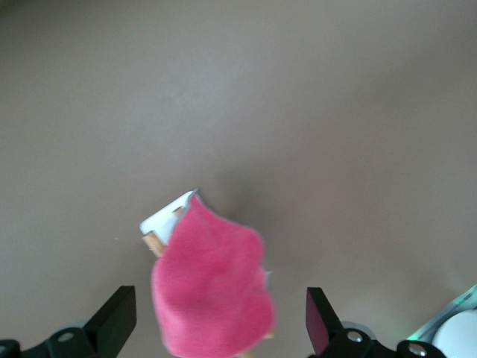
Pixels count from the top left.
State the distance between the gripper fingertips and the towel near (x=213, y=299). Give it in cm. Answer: I estimate 20.8 centimetres.
